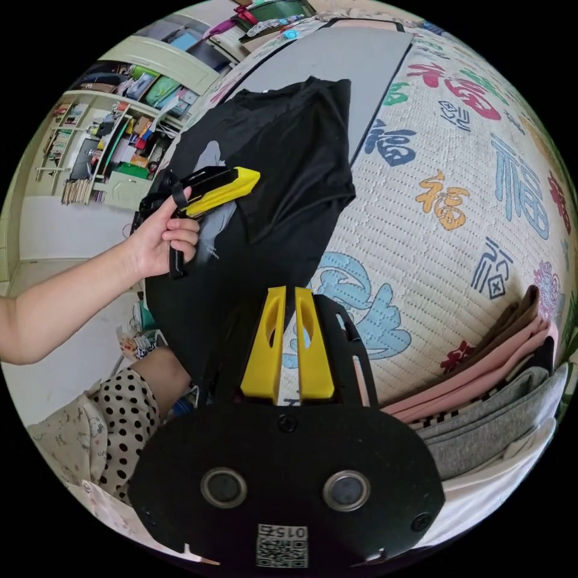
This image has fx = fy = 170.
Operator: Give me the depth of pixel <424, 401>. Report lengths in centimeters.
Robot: The camera sees pixel <424, 401> at a depth of 14.9 centimeters.
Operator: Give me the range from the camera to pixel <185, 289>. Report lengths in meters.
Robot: Along the camera's viewing axis, pixel <185, 289> is 0.357 meters out.
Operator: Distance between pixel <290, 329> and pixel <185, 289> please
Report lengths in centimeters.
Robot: Measured point to point, pixel <290, 329> and pixel <185, 289> are 27.6 centimeters apart.
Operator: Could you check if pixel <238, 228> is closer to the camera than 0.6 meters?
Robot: Yes
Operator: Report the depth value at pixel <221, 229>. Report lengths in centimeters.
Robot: The depth of pixel <221, 229> is 29.3 centimeters.
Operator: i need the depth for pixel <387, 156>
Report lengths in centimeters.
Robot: The camera is separated from pixel <387, 156> by 16.7 centimeters.
